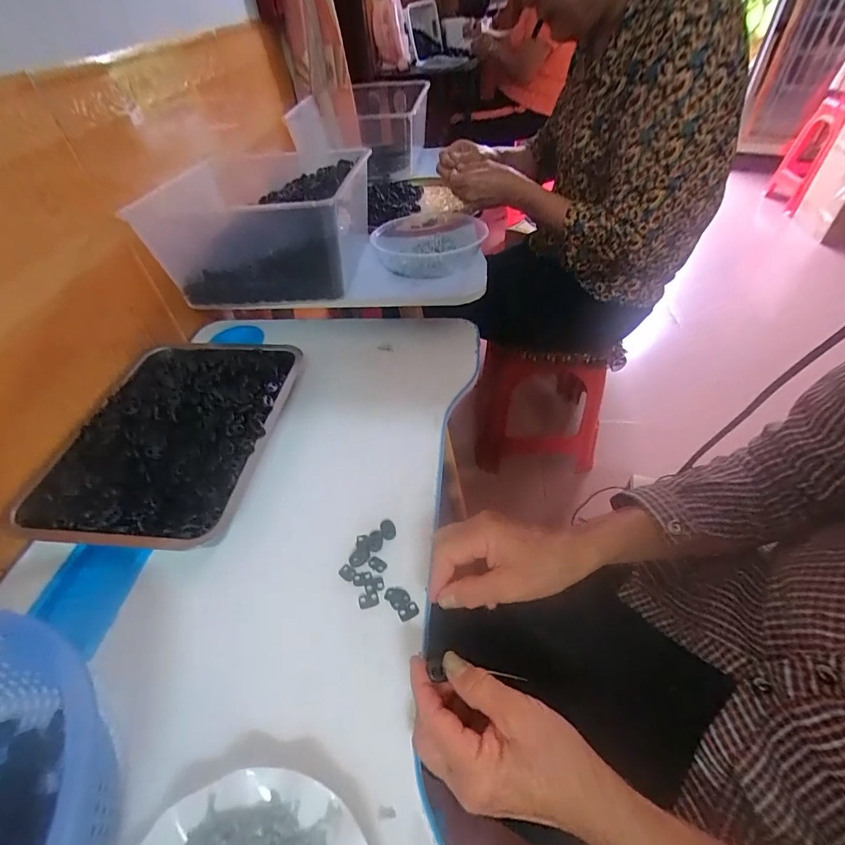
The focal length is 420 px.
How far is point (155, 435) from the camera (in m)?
0.48
